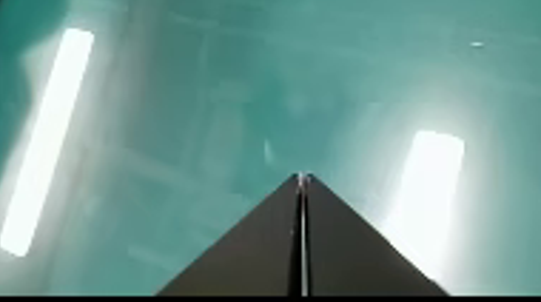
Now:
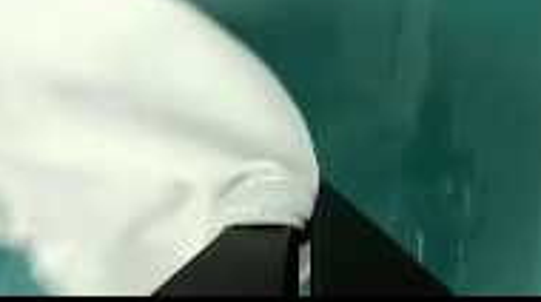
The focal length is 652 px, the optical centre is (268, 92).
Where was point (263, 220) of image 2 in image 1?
moved
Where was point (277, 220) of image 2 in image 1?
moved
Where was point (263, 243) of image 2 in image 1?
on the gripper
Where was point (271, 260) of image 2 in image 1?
on the gripper
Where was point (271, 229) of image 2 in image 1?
on the gripper
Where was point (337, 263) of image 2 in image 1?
on the gripper
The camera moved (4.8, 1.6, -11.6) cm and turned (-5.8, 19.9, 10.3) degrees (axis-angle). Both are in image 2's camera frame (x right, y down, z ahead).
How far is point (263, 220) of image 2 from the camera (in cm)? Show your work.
Same point in image 1: it moved, so can't triangulate
Depth by eye ≈ 13.5 cm
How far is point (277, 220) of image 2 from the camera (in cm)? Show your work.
Same point in image 1: it moved, so can't triangulate
Depth by eye ≈ 13.5 cm
